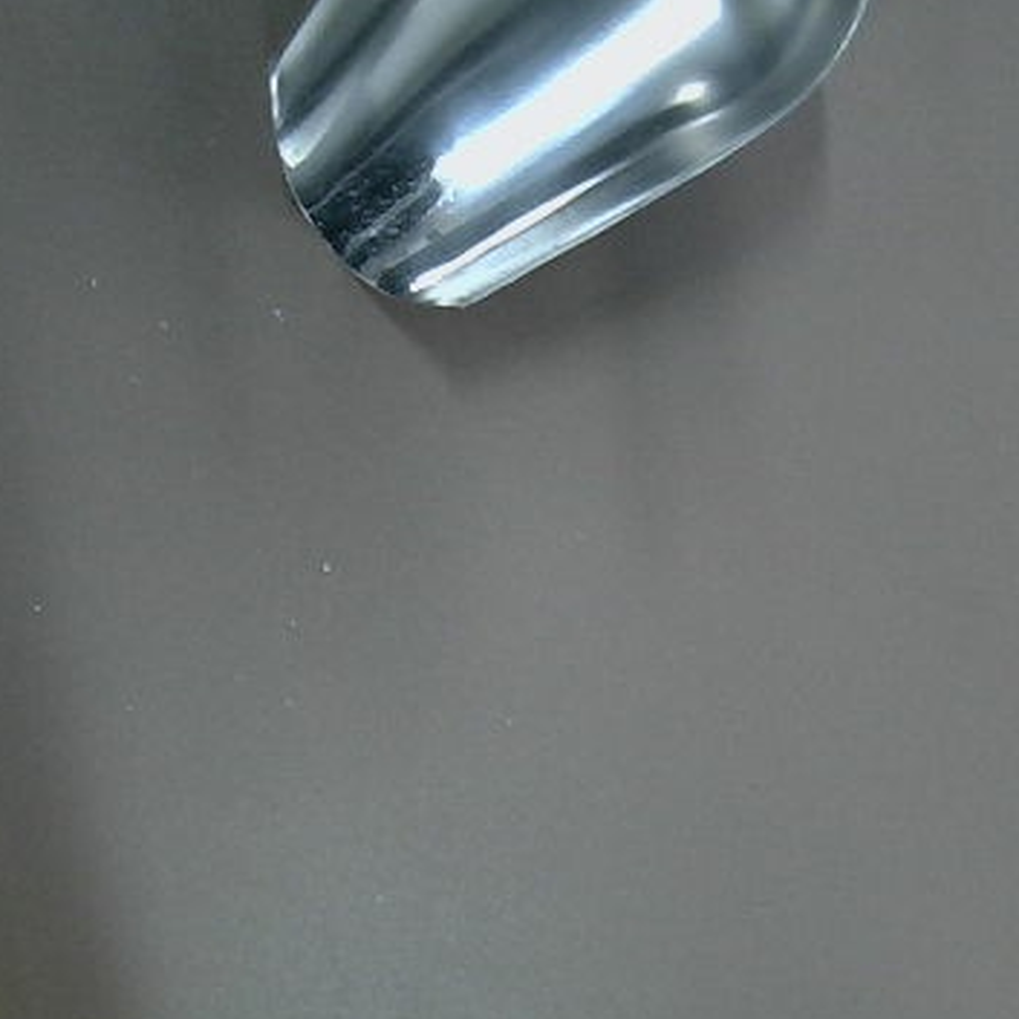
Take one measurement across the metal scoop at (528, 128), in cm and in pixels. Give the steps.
Actual size ≈ 11.3 cm
Edges: (272, 128), (766, 128)
Size in the image = 766 − 272 = 494 px
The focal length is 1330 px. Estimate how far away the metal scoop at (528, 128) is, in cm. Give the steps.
Depth = focal length × actual size ÷ size in the image = 1330 × 11.3 ÷ 494 = 30.4 cm
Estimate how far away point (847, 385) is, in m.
0.345
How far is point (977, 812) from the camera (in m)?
0.364
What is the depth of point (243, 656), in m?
0.332
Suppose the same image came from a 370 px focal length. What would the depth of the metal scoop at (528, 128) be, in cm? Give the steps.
Depth = focal length × actual size ÷ size in the image = 370 × 11.3 ÷ 494 = 8.5 cm
